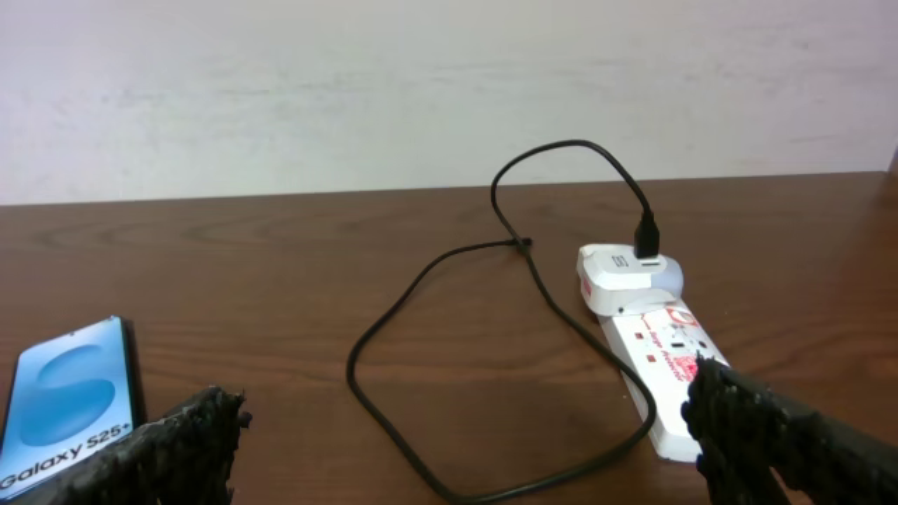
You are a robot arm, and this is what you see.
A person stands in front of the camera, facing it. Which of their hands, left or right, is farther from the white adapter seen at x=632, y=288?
right
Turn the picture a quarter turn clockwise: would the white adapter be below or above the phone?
below
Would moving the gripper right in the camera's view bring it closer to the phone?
no
